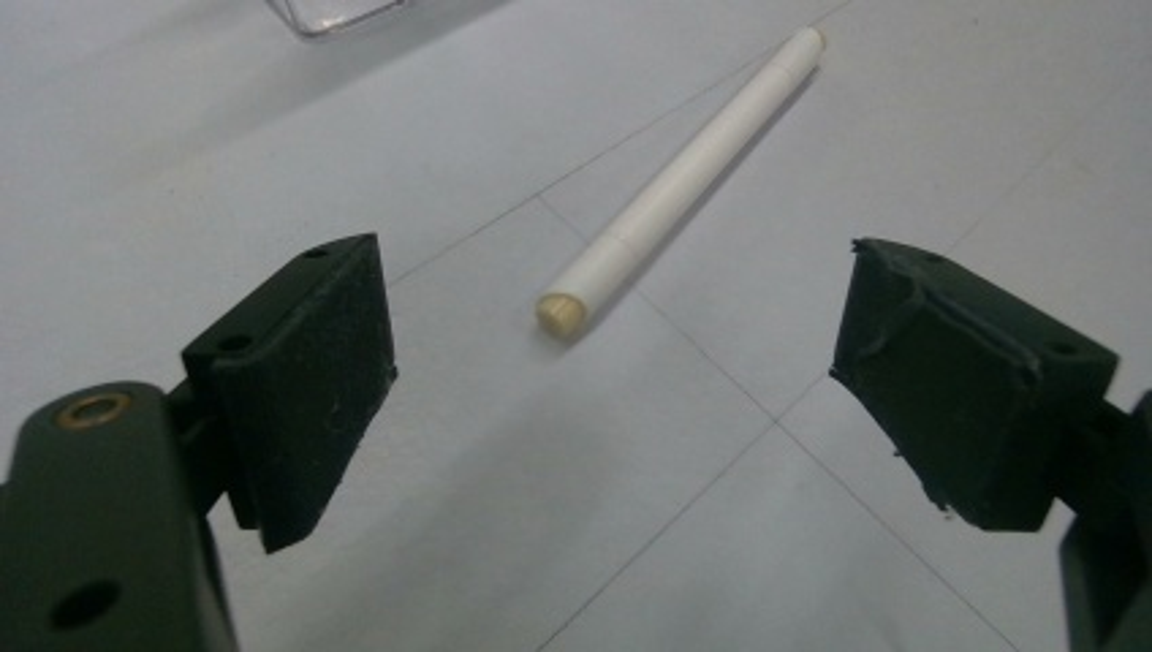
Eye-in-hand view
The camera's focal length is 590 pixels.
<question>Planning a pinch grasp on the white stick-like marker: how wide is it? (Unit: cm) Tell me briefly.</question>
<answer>Close to 1.3 cm.</answer>
